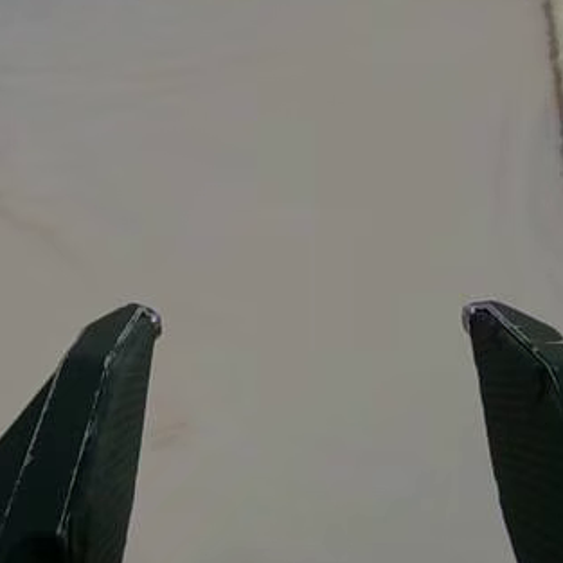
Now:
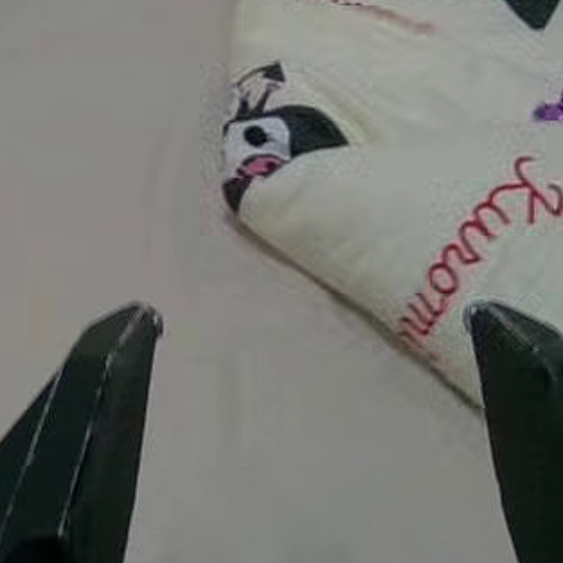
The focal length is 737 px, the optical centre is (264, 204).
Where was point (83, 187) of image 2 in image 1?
[432, 167]
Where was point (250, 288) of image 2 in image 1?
out of view
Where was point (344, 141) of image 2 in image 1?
out of view
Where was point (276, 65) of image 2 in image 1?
out of view
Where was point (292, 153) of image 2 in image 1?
out of view
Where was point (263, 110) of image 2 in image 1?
out of view
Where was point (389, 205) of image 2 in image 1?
out of view
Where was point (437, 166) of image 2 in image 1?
out of view
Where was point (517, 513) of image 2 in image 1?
on the gripper
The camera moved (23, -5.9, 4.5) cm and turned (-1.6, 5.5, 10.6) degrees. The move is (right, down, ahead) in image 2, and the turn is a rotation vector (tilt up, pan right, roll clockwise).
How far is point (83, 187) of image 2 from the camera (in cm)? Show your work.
In image 1: (432, 167)
Lens distortion: small
Corrected for the turn = (432, 167) rotated by (1.6, -5.5, -10.6) degrees = (348, 124)
Parallax in x = 348 - 83 = 265 px
Pixels from centre = 348 - 264 = 84 px
Depth = (focal length · move right - pixels from centre · move ahead) / parallax = (737 · 23 - 84 · 4.5) / 265 = (16951 - 378) / 265 = 16573 / 265 = 62.5 cm
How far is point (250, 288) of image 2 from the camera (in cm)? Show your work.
In image 1: out of view, so can't triangulate
Depth ≈ 54.4 cm
